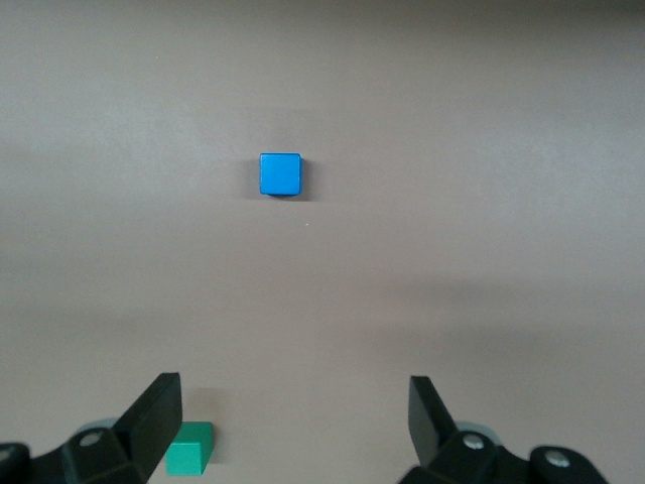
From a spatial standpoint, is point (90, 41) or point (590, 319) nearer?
point (90, 41)

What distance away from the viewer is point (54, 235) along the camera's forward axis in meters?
0.53

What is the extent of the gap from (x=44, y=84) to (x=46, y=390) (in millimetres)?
425

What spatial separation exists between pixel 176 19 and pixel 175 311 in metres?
0.39

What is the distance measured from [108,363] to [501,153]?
24.48 inches

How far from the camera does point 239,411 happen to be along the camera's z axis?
565 mm

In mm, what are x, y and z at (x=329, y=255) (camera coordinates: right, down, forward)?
(5, 17, 538)

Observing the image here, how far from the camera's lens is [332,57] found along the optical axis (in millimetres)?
506

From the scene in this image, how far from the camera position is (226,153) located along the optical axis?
0.52 metres

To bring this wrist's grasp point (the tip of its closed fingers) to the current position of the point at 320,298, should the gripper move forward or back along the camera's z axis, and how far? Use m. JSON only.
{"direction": "forward", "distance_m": 0.381}

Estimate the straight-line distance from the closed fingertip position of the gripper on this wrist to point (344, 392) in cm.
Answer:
43.0

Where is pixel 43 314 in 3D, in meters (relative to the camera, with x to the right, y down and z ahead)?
(-0.396, 0.099, 0.543)

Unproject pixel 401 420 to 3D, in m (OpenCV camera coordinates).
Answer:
(0.112, 0.260, 0.570)

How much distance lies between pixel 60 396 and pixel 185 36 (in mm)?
532

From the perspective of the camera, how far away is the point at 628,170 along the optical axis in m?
0.53

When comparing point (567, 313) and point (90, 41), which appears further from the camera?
point (567, 313)

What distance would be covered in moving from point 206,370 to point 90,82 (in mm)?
420

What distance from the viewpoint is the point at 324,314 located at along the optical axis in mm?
548

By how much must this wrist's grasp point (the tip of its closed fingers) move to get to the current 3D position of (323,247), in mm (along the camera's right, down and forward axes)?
(8, -54, 372)

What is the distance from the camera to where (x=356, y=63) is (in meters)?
0.51

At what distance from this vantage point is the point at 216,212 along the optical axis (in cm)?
52.9

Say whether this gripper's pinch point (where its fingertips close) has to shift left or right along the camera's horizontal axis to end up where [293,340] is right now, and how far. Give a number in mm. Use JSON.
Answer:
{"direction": "left", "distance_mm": 34}

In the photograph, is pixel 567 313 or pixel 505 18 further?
pixel 567 313

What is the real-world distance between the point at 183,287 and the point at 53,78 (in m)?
0.32

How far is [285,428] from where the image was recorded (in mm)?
569
